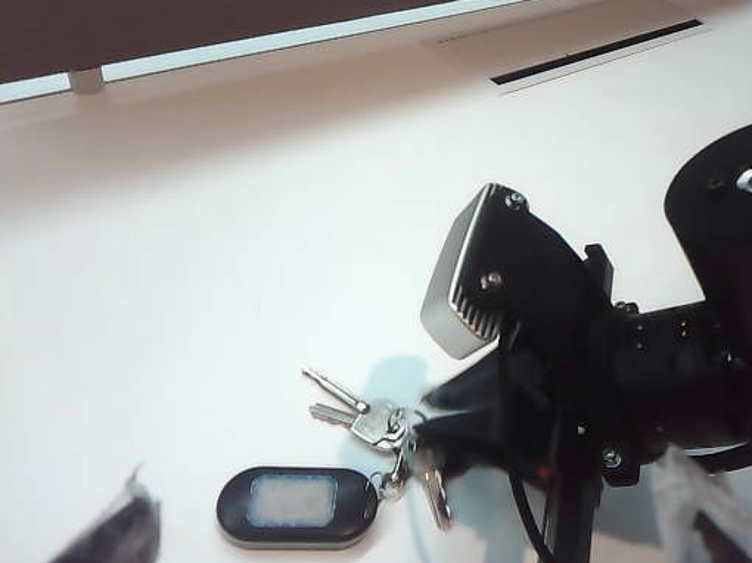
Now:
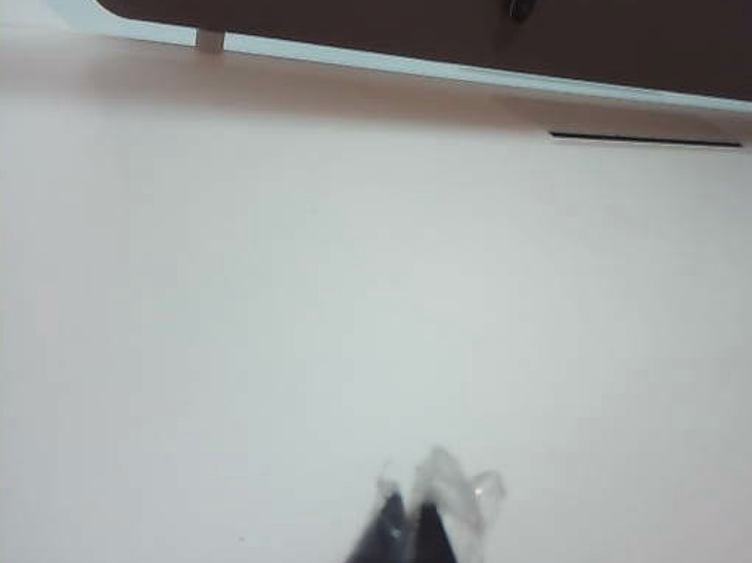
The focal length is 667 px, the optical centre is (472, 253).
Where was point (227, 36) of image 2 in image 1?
[105, 68]
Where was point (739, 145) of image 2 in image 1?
[696, 22]
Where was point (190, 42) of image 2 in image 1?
[65, 85]
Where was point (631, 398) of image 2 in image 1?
hidden
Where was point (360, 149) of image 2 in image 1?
[291, 188]
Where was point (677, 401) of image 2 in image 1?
hidden
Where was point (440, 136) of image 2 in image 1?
[375, 132]
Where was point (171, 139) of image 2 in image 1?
[77, 254]
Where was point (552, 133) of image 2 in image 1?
[494, 79]
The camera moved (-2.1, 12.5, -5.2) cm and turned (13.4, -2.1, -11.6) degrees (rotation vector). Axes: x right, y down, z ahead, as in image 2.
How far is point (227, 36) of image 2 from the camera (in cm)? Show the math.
Same point in image 1: (105, 68)
Lens distortion: small
Without the rotation = (105, 68) rotated by (-13.4, 2.1, 11.6) degrees = (179, 167)
Shift in y = 167 − 36 = 131 px
Pixels from centre = 167 − 253 = -86 px
Depth = (focal length × move down − pixels from centre × move ahead) / shift = (667 × 12.5 − (-86) × (-5.2)) / 131 = (8337.5 − 447.2) / 131 = 7890.3 / 131 = 60.2 cm
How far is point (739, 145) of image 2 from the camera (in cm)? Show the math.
Same point in image 1: (696, 22)
Lens distortion: small
Without the rotation = (696, 22) rotated by (-13.4, 2.1, 11.6) degrees = (739, 233)
Shift in y = 233 − 145 = 88 px
Pixels from centre = 233 − 253 = -20 px
Depth = (focal length × move down − pixels from centre × move ahead) / shift = (667 × 12.5 − (-20) × (-5.2)) / 88 = (8337.5 − 104) / 88 = 8233.5 / 88 = 93.6 cm
